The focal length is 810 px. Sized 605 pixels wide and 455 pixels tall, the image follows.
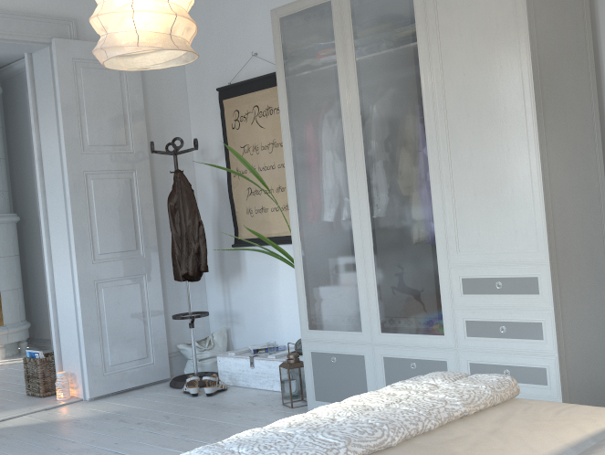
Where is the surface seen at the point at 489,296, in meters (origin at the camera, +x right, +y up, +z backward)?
(0.81, -0.30, -3.59)

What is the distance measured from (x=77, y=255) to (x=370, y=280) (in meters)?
2.09

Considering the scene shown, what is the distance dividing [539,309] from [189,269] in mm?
2553

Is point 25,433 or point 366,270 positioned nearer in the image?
point 366,270

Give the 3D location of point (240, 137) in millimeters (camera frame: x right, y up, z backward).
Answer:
(-431, 622, -5590)

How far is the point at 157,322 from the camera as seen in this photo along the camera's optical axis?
5.55m

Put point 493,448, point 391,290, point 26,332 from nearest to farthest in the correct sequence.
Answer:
point 493,448
point 391,290
point 26,332

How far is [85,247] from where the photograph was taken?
5165mm

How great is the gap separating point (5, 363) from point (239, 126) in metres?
3.29

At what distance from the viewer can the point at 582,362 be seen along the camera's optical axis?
11.7 ft

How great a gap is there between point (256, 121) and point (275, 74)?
348mm

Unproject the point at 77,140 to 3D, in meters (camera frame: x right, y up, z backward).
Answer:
(-1.46, 0.57, -5.17)

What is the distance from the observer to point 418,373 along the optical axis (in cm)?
388

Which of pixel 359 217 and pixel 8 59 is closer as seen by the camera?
pixel 359 217

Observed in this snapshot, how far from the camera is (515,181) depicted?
3.48 meters

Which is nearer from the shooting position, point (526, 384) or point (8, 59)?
point (526, 384)

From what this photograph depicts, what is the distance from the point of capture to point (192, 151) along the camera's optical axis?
18.0 feet

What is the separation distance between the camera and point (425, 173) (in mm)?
6488

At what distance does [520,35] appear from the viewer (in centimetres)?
341

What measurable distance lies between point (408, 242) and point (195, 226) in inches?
80.8

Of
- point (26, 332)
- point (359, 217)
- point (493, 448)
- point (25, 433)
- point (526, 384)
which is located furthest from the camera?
point (26, 332)

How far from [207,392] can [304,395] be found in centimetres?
75

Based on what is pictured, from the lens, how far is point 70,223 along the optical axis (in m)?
5.12
